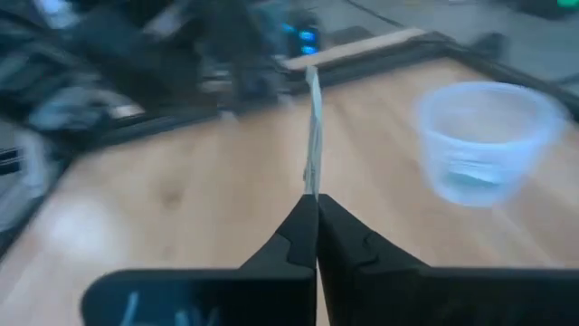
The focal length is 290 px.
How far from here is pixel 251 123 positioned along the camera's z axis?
504 millimetres

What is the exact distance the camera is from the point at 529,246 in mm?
237

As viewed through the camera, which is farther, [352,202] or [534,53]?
[534,53]

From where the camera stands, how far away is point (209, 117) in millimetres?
559

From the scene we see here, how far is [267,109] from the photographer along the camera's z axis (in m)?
0.533

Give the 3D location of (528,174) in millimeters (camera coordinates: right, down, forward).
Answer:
(241, 12, 292)

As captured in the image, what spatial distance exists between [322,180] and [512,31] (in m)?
2.968

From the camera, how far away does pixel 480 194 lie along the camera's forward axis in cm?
26.6

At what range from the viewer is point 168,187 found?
16.26 inches

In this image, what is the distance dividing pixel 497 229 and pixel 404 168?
10.8 centimetres

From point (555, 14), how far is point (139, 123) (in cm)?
330.2

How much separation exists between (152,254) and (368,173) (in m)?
0.261

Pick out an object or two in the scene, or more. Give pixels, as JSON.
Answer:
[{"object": "pale green Stevia sachet", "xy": [314, 128]}]

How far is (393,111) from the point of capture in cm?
43.5

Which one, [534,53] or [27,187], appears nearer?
[27,187]

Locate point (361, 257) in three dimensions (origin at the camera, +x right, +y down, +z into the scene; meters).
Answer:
(0.015, 0.020, 0.062)

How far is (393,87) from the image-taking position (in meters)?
0.491

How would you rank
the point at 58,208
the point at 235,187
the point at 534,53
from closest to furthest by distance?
the point at 235,187
the point at 58,208
the point at 534,53
